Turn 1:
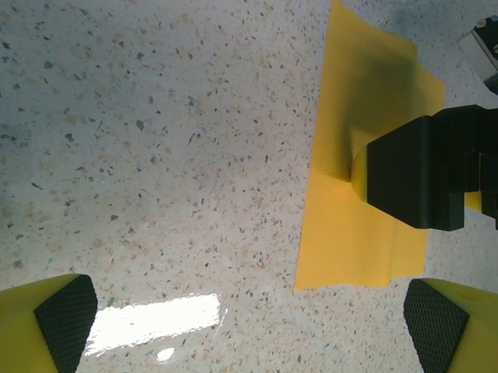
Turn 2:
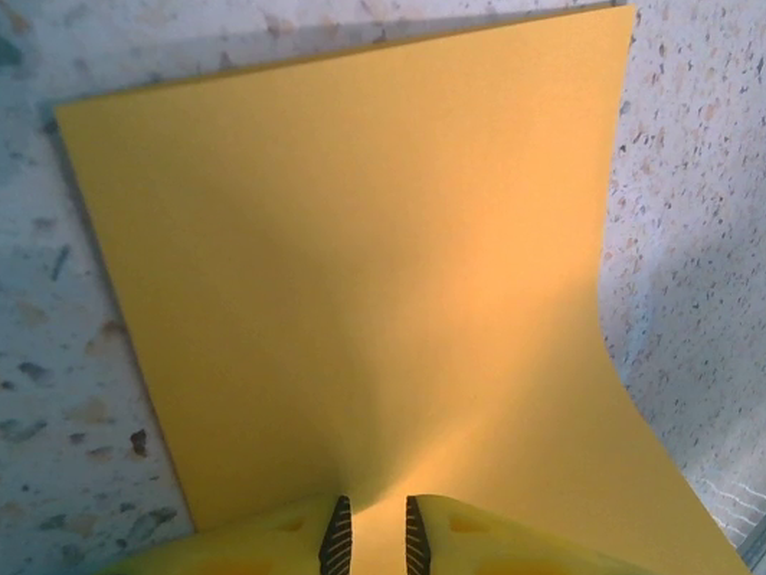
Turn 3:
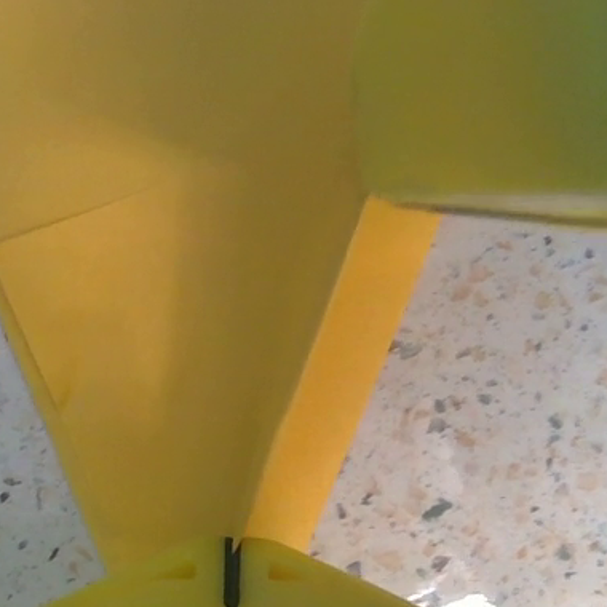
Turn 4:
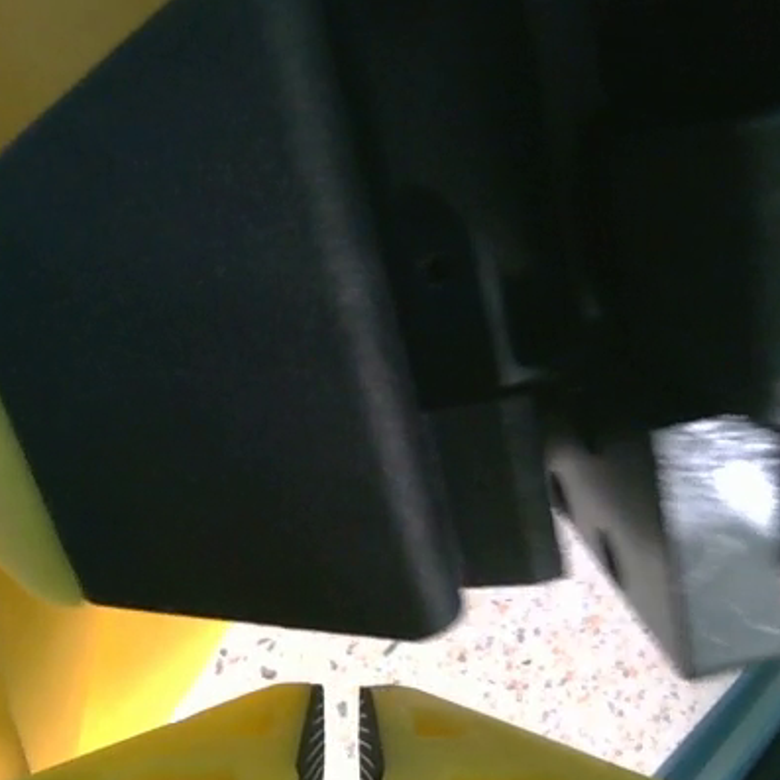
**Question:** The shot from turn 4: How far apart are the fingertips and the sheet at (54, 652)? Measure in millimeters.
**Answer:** 47 mm

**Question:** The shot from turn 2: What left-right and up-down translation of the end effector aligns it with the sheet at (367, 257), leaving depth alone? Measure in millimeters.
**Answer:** 1 mm to the left, then 44 mm up

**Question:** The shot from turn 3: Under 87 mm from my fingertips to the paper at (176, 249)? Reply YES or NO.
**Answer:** YES

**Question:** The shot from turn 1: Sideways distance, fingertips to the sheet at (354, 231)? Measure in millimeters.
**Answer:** 77 mm to the right

